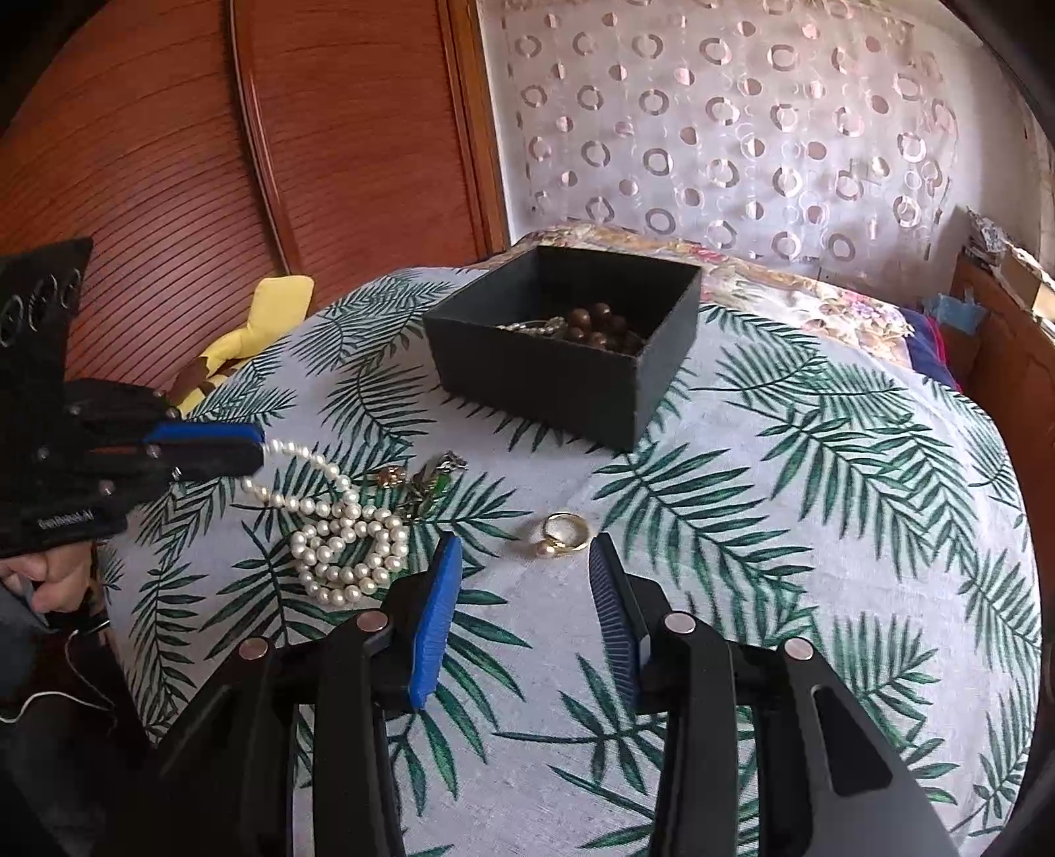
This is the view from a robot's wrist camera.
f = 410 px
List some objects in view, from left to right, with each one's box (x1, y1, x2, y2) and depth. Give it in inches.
1. yellow cloth: [179, 275, 314, 415], 21.8 in
2. white pearl necklace: [239, 440, 409, 608], 6.5 in
3. black box: [424, 246, 702, 452], 7.1 in
4. floral bedspread: [476, 223, 913, 367], 39.4 in
5. gold ring: [536, 512, 592, 558], 6.5 in

